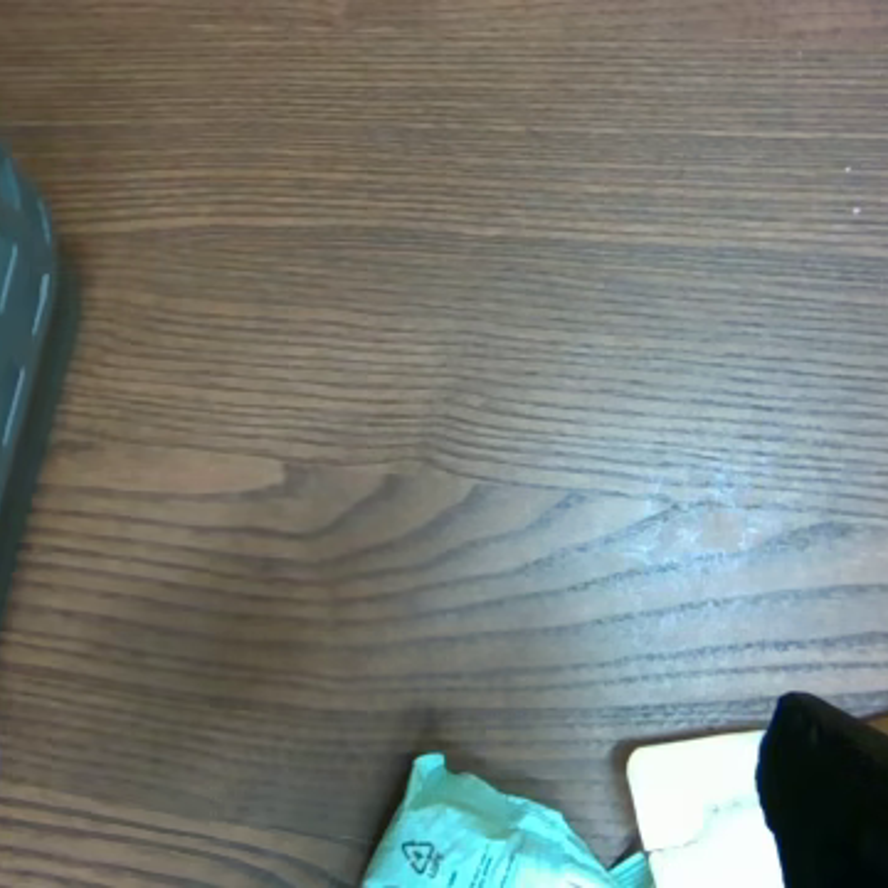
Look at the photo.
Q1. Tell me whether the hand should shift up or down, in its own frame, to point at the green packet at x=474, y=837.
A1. down

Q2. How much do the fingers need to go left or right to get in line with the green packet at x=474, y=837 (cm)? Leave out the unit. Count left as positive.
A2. -3.1

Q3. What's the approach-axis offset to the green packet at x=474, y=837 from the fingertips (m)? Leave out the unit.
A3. 0.088

